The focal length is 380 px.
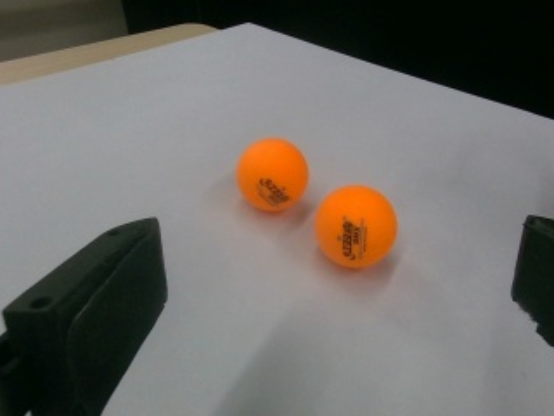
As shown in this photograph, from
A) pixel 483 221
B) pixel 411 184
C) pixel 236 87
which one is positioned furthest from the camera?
pixel 236 87

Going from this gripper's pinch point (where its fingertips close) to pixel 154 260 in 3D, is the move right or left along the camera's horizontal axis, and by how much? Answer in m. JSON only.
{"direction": "left", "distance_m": 0.044}

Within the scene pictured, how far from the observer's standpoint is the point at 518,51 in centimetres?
62.0

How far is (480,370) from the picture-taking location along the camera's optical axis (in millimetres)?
153

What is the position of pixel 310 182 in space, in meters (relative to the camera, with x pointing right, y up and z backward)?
(0.022, 0.016, -0.241)

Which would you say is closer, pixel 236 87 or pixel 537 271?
pixel 537 271

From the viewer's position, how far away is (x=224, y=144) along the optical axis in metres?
0.268

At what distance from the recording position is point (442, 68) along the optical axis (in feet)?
2.368

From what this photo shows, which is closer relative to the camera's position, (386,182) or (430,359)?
(430,359)

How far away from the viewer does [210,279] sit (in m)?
0.179

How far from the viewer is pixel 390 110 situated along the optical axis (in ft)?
1.078

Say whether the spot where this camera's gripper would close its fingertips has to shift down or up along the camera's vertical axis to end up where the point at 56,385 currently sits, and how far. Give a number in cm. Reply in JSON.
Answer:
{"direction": "down", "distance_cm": 1.9}

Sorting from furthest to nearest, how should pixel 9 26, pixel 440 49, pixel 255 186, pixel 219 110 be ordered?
pixel 9 26 > pixel 440 49 > pixel 219 110 > pixel 255 186

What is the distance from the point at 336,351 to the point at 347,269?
4.5cm

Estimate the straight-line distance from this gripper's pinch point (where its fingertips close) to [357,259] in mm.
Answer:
62

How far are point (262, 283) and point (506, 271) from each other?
132mm

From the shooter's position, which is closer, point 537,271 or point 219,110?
point 537,271

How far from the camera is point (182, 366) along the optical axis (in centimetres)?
14.7

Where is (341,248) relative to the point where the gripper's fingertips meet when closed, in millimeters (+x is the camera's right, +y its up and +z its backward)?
(12, -11, -56)

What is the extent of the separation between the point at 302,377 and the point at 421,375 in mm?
49

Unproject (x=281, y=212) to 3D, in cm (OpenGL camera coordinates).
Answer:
(0.3, -0.2, -21.8)

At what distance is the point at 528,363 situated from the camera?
156mm

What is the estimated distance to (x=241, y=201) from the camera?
0.222 meters

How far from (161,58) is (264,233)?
0.845ft

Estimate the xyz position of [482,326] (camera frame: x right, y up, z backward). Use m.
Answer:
(0.096, -0.055, -0.168)

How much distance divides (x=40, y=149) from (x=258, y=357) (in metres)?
0.197

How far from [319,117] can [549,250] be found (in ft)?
0.832
